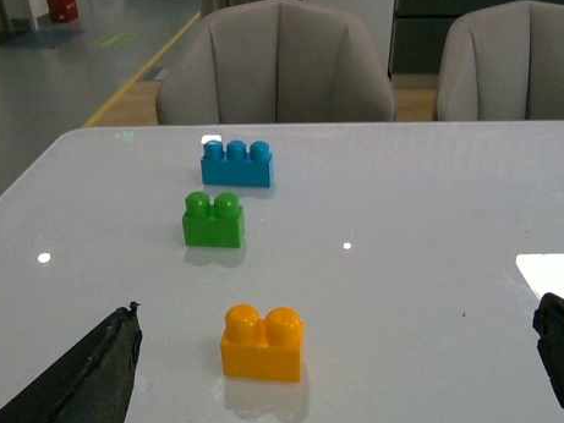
farther item, pixel (295,163) vs pixel (315,312)	pixel (295,163)
pixel (153,235) distance from viewpoint	23.0 inches
pixel (65,205) or pixel (131,333) farther away	pixel (65,205)
